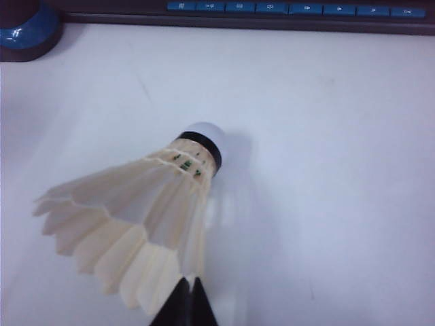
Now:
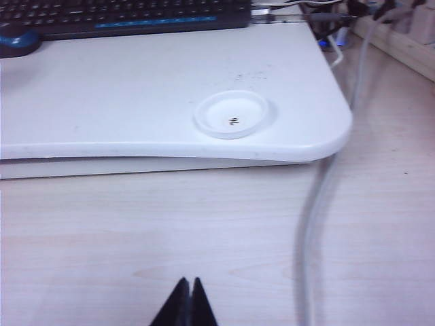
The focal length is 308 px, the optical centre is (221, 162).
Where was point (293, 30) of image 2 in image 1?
out of view
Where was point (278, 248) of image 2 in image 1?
out of view
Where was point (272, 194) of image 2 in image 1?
out of view
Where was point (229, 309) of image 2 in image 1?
out of view
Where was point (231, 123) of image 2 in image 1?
out of view
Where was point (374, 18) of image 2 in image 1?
out of view
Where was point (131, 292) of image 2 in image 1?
out of view
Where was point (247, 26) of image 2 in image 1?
out of view
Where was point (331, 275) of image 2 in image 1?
out of view
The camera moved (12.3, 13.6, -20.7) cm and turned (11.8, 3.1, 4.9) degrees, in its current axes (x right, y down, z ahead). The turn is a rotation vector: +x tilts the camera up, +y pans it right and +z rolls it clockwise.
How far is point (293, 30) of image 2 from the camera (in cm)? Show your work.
Match in image 1: out of view, so can't triangulate
Estimated depth ~ 42.5 cm
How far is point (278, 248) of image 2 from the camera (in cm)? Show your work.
Match in image 1: out of view, so can't triangulate
Estimated depth ~ 24.6 cm
